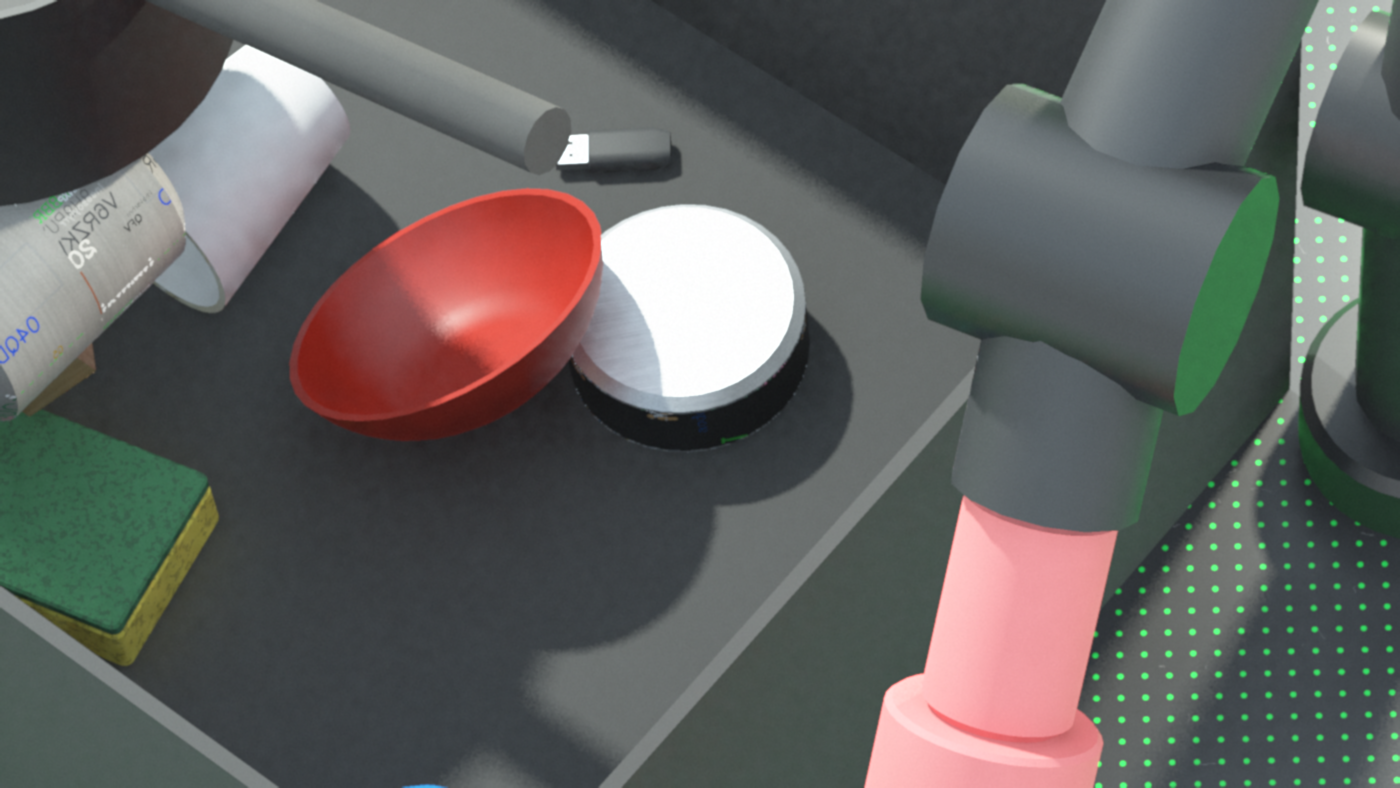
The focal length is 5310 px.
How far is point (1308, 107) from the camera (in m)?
1.91
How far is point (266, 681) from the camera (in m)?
1.81
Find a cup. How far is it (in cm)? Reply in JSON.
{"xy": [245, 170], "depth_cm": 185.3}
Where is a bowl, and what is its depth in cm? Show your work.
Pixel: (453, 317)
Opposite edges: (305, 404), (601, 240)
Apparent span = sqrt((601 - 305)^2 + (404 - 240)^2) = 338 px
Actual span: about 11.6 cm
Depth = focal length * actual span / apparent span = 5310 * 11.6 / 338 = 182.2 cm
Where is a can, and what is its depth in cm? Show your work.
Pixel: (692, 330)
Opposite edges: (664, 450), (727, 211)
Apparent span = sqrt((727 - 664)^2 + (450 - 211)^2) = 247 px
Actual span: about 8.8 cm
Depth = focal length * actual span / apparent span = 5310 * 8.8 / 247 = 189.2 cm
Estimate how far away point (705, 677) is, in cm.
155.3
